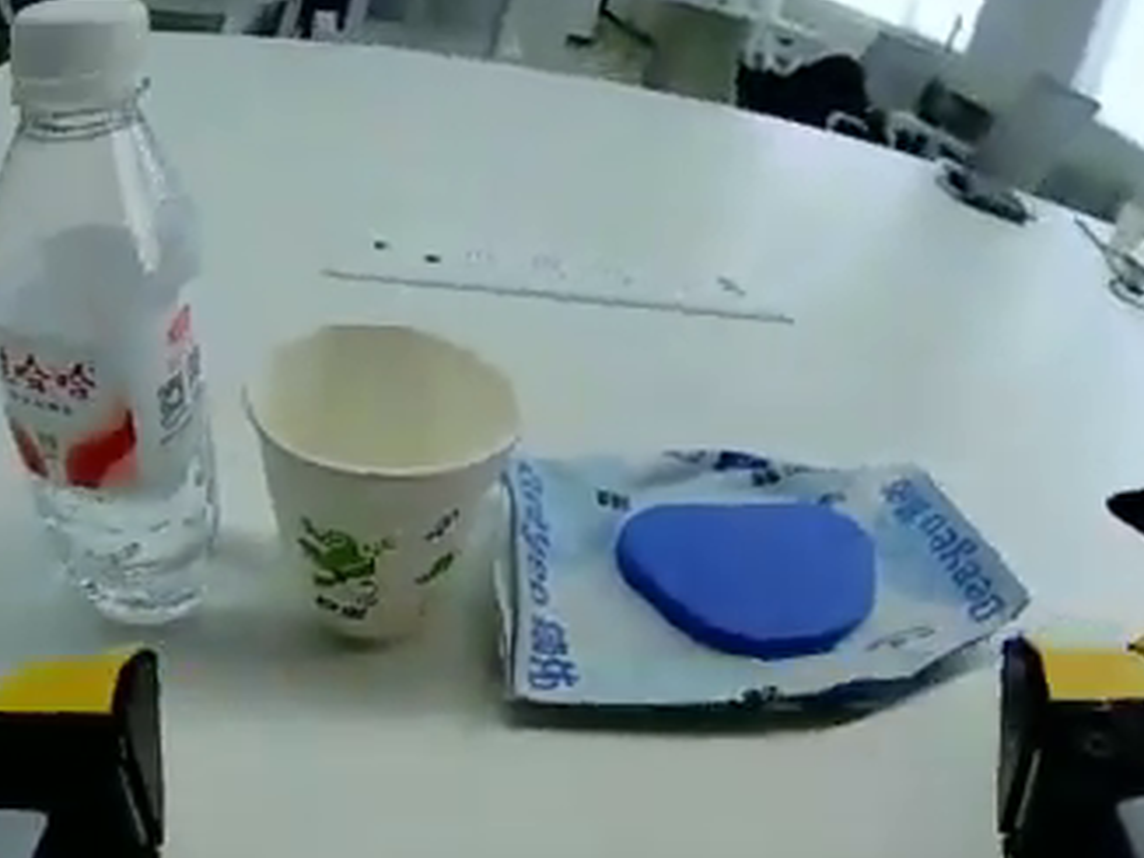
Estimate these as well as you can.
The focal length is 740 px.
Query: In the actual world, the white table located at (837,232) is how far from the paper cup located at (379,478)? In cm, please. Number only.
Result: 58
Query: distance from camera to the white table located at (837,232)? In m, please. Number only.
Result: 0.65
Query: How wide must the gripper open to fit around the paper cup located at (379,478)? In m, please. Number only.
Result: 0.07
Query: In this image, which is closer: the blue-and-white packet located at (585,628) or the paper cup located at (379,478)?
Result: paper cup
